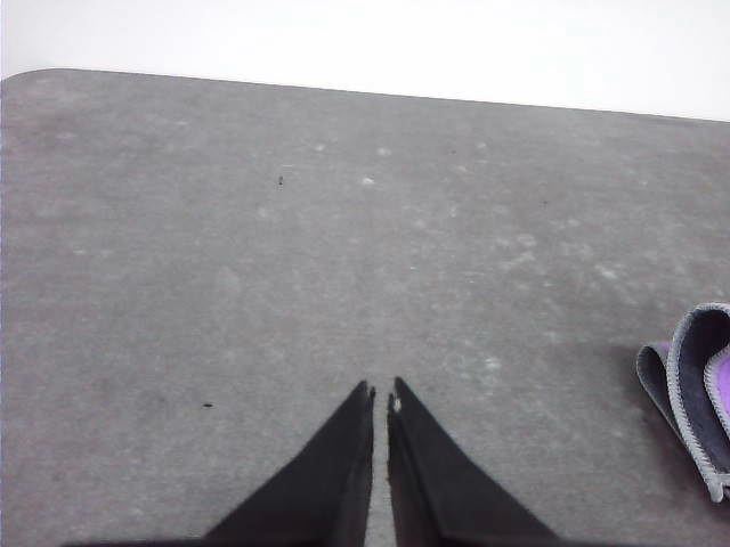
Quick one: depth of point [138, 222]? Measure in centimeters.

Around 37.9 centimeters.

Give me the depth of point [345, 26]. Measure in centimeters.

It's 66.5 centimeters away.

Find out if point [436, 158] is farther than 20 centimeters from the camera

yes

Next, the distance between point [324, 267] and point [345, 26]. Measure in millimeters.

roughly 438 millimeters

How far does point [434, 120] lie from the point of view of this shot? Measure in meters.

0.631 meters, roughly.

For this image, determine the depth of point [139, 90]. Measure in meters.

That's 0.621 meters.

